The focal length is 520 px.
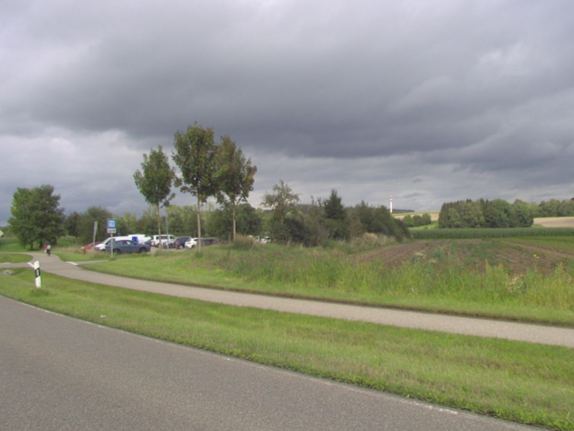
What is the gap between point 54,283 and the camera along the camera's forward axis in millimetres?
21750

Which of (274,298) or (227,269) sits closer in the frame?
(274,298)

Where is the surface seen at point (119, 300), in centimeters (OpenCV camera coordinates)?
(-488, 238, 1508)

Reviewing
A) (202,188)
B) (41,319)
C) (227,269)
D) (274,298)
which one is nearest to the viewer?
(41,319)

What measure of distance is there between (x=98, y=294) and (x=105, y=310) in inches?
194

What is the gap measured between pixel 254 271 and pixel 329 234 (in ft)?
106

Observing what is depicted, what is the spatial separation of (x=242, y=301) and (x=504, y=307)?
681 centimetres

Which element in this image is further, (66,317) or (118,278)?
(118,278)

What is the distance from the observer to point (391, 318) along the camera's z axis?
35.8ft

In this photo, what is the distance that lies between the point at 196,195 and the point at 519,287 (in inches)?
743

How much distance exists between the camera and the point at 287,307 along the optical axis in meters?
13.0

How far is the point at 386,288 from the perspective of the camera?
14.9 meters

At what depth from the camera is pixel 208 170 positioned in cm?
2737

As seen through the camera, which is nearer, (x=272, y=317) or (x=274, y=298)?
(x=272, y=317)

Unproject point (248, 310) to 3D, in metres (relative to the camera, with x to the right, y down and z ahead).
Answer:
(-0.90, 2.14, 12.06)

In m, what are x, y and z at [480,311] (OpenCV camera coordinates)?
(4.24, 2.02, 11.30)

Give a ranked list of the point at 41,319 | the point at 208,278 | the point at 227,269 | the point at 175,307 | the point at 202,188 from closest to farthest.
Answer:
1. the point at 41,319
2. the point at 175,307
3. the point at 208,278
4. the point at 227,269
5. the point at 202,188

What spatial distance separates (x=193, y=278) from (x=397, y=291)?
1049 cm

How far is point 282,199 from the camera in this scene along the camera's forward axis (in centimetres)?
4255

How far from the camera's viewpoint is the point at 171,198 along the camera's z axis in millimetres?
35576

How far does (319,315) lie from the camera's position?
37.9ft

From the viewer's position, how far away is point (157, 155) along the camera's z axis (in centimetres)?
3428

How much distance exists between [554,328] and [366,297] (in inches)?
213
